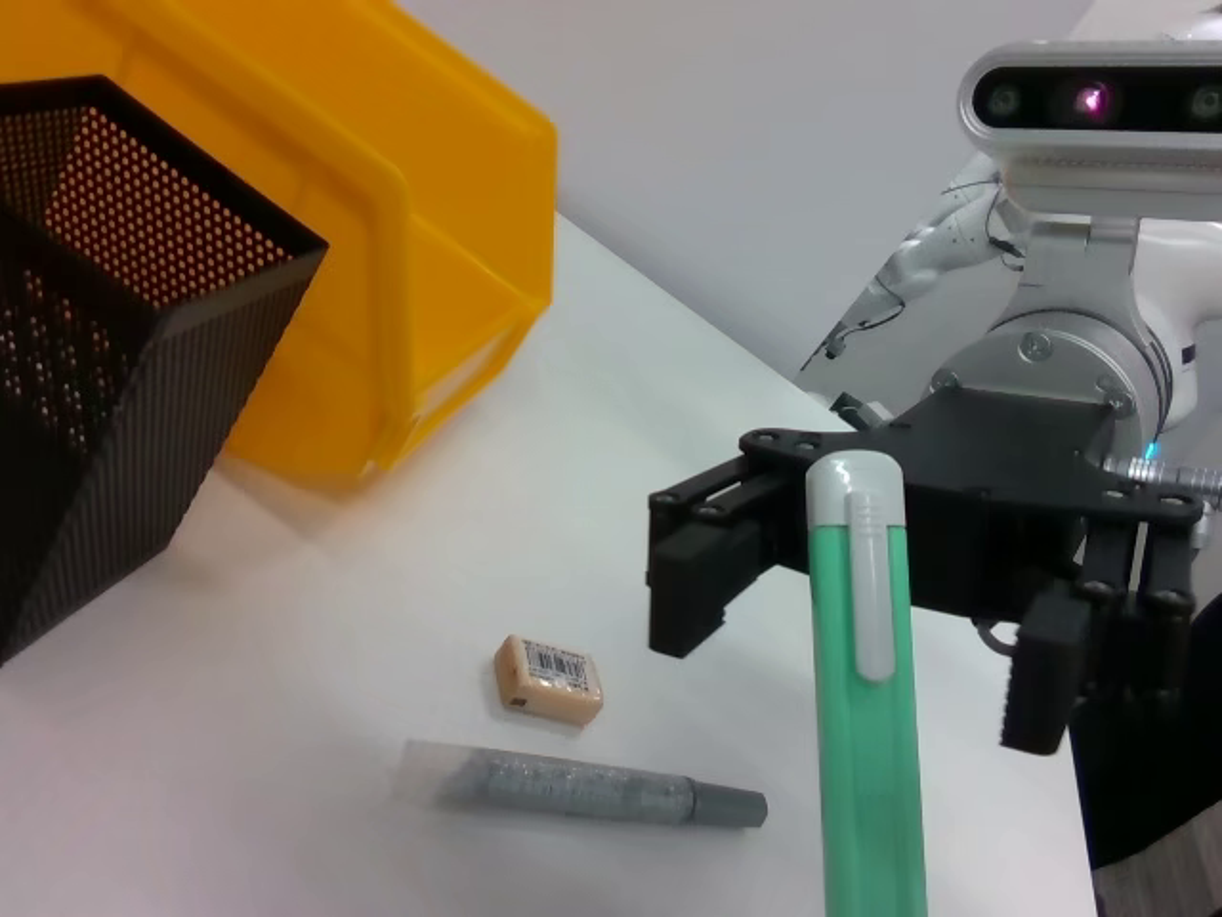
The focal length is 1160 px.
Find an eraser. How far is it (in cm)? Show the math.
Location: (548, 677)
Edge pixels: (493, 667), (602, 697)
Span in the image = sqrt((602 - 493)**2 + (697 - 667)**2) = 113 px
Real span ~ 3.6 cm
Depth = focal length * real span / span in the image = 1160 * 3.6 / 113 = 37.0 cm
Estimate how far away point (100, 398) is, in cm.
23.7
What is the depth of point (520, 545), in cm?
43.9
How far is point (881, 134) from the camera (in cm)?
71.3
